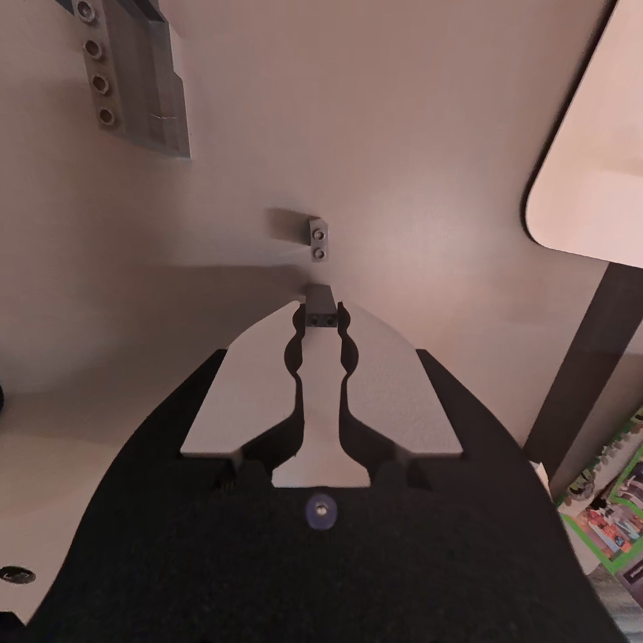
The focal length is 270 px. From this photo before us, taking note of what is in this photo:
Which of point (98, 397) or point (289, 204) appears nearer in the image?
point (289, 204)

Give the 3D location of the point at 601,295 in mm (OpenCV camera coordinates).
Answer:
(199, -18, 192)

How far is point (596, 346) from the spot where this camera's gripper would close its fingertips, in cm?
22.5

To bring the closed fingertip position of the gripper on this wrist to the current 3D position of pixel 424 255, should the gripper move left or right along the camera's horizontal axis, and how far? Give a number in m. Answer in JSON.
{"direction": "right", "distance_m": 0.066}

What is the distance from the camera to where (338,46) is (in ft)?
0.42

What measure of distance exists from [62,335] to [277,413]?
0.640ft

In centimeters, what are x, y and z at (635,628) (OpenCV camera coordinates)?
(269.8, 263.8, 231.8)

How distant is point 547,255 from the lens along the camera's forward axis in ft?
0.58

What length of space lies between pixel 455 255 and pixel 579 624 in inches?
6.58

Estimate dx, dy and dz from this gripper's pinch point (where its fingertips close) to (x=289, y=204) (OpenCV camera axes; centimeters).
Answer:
(-1.9, -5.9, 1.2)

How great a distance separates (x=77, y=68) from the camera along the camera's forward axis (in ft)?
0.41

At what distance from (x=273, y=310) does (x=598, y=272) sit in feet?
0.73

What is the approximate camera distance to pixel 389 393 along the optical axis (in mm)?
78

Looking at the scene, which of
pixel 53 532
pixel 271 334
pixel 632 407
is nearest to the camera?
pixel 271 334

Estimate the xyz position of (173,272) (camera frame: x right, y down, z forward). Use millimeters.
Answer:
(-92, -30, 168)

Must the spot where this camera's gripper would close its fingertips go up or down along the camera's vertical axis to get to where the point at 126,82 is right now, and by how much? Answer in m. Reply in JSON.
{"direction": "up", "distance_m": 0.070}

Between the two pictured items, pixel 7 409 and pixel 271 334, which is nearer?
pixel 271 334

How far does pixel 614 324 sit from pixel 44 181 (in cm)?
38.0

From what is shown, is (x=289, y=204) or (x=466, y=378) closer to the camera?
(x=289, y=204)

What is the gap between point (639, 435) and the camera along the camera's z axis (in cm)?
23.2

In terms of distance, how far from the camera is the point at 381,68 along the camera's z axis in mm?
133

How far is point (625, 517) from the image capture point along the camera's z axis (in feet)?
0.77

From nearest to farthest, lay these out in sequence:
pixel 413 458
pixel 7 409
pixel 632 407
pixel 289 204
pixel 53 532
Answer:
pixel 413 458, pixel 289 204, pixel 7 409, pixel 632 407, pixel 53 532

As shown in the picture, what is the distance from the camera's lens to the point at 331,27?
0.13 metres

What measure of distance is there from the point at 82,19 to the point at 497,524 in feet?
0.53

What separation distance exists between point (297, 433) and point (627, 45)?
0.768 feet

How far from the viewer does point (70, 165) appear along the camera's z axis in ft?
0.47
